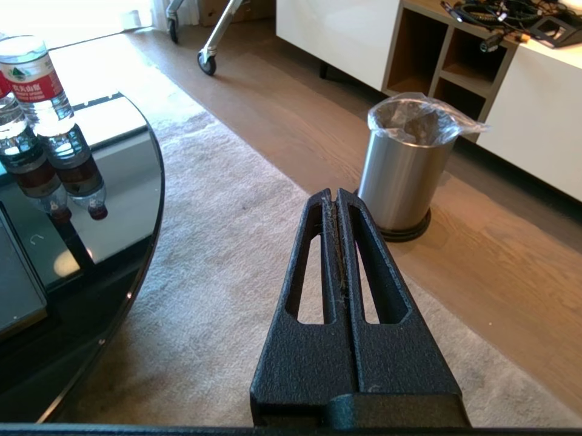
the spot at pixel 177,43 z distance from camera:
1.9 m
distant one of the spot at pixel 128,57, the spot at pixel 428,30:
The spot at pixel 128,57
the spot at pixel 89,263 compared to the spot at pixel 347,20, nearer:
The spot at pixel 89,263
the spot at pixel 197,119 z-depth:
1.4 m
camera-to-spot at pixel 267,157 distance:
1.3 m
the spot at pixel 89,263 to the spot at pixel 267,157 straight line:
0.9 m
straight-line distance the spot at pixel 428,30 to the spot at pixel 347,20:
0.3 m
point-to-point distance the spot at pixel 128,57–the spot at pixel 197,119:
0.6 m
